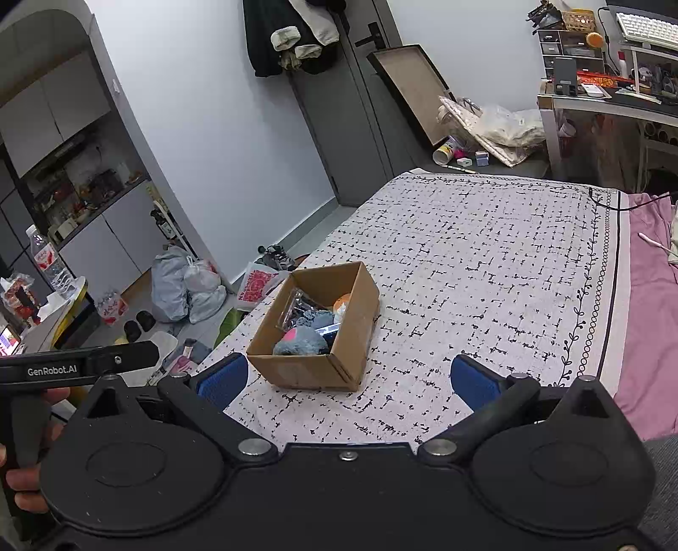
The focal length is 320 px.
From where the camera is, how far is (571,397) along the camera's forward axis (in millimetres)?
66

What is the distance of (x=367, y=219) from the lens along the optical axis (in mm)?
810

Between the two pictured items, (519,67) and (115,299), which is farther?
(115,299)

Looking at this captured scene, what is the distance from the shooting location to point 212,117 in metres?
1.31

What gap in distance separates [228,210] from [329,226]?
0.63 meters

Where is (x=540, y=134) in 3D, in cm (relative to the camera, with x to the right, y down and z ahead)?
(57.9, -43.9, 75.1)

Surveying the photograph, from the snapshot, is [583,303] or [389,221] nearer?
[583,303]

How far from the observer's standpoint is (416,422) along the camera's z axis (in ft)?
1.20

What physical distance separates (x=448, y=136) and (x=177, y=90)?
48.37 inches

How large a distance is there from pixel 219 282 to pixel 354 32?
4.651 feet

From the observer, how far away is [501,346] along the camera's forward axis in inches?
15.76

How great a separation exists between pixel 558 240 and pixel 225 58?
5.397 feet

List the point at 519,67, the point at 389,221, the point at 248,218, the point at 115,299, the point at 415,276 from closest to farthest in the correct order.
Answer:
the point at 415,276, the point at 389,221, the point at 519,67, the point at 248,218, the point at 115,299

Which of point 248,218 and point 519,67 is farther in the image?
point 248,218

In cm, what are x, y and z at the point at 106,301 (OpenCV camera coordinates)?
(-184.0, 16.3, 188.9)

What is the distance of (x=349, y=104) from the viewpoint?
146.8 cm

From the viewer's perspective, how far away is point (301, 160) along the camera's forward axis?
1.77m

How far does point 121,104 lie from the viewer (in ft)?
3.38

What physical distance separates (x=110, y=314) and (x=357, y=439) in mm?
2391

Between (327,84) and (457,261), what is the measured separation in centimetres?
137.1

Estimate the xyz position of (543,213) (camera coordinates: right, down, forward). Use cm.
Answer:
(42.0, -14.3, 57.8)

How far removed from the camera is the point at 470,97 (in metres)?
1.07

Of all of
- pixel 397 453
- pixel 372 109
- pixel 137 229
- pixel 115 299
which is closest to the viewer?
pixel 397 453
